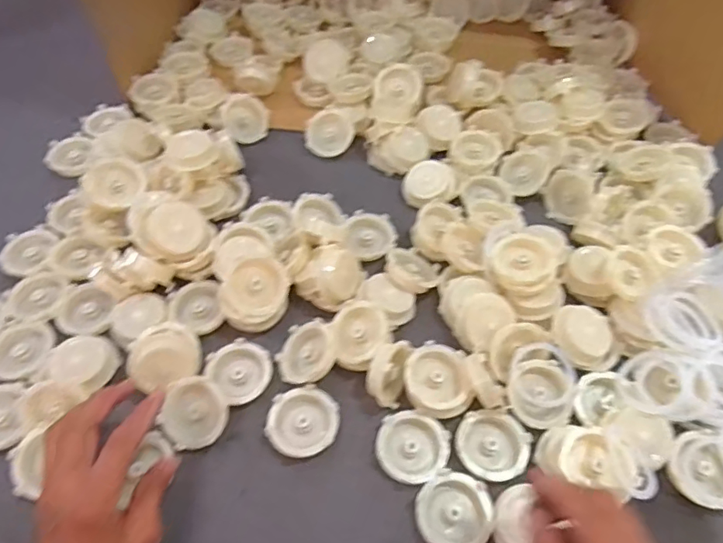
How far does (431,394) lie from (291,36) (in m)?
0.545

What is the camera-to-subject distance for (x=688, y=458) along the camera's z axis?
43.4 cm

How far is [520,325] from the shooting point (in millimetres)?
482

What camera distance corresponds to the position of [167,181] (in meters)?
0.568

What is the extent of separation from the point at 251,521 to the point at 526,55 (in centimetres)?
70.2

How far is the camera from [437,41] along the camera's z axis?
2.496 feet

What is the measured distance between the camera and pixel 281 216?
1.928ft

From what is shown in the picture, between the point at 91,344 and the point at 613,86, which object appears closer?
the point at 91,344

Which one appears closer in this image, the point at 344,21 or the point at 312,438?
the point at 312,438

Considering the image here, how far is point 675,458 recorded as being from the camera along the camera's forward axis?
1.423 ft

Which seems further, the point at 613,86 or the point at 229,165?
the point at 613,86

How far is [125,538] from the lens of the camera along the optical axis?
0.351m

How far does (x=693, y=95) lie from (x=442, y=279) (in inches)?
16.68

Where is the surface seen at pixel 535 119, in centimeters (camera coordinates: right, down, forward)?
(21.2, -18.6, 63.7)

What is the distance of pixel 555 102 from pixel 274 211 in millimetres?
378

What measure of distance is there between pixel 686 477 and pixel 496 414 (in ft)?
0.516

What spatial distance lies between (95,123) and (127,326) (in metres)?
0.317

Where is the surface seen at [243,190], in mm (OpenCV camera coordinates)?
(-136, -93, 598)

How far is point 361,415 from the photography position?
467 millimetres

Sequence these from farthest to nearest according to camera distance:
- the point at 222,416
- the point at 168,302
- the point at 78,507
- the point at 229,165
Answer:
1. the point at 229,165
2. the point at 168,302
3. the point at 222,416
4. the point at 78,507

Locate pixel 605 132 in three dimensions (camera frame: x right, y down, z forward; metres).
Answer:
(0.303, -0.173, 0.648)

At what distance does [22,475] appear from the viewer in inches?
16.25

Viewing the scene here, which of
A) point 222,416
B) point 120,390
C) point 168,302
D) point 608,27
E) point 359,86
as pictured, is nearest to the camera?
point 120,390
